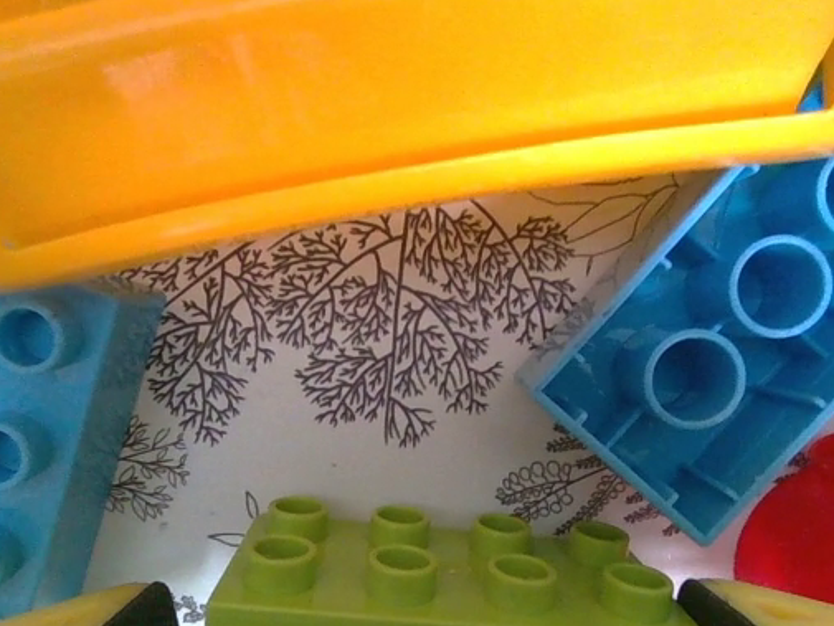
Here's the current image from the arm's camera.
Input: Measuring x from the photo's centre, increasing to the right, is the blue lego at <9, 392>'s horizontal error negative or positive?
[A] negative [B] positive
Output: [A] negative
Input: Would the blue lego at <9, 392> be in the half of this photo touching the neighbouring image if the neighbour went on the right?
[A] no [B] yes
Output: [A] no
